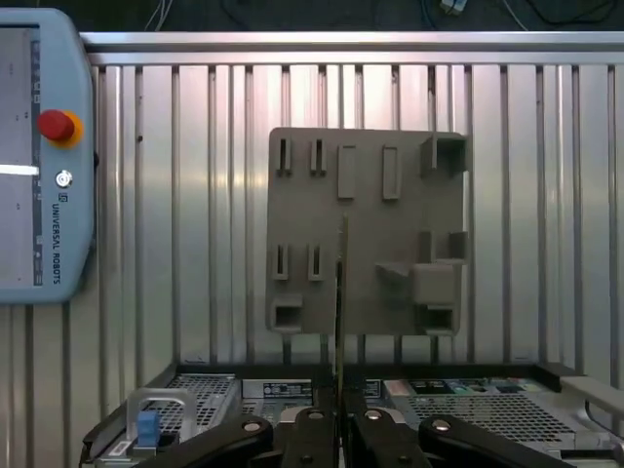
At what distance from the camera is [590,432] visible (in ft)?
0.888

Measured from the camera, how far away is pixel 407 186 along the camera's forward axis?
40.7cm

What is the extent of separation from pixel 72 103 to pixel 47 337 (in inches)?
9.70

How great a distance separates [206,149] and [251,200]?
0.073m

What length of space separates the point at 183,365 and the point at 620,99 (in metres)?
0.554

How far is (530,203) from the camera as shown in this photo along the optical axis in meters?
0.416

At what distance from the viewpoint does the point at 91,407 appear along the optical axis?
40.8 cm

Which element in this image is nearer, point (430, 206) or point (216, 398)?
point (216, 398)

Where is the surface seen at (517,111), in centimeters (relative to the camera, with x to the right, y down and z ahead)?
(22.5, -14.0, 41.7)

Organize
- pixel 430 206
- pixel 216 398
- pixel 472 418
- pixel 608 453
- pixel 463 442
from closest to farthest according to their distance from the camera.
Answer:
pixel 463 442, pixel 608 453, pixel 472 418, pixel 216 398, pixel 430 206

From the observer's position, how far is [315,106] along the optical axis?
41.6cm

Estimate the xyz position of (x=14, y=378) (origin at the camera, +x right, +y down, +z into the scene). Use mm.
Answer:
(-316, 149, 408)

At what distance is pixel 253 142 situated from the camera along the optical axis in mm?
415

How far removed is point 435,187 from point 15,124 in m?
0.433

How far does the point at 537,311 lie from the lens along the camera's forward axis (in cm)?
41.4

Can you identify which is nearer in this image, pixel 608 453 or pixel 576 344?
pixel 608 453

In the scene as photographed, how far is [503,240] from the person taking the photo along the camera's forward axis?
415 millimetres

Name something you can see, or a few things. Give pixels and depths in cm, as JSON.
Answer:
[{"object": "slatted table", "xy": [195, 195], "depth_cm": 41.3}, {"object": "teach pendant", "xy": [45, 157], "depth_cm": 37.8}, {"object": "grey holder tray", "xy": [390, 244], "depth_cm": 40.6}]
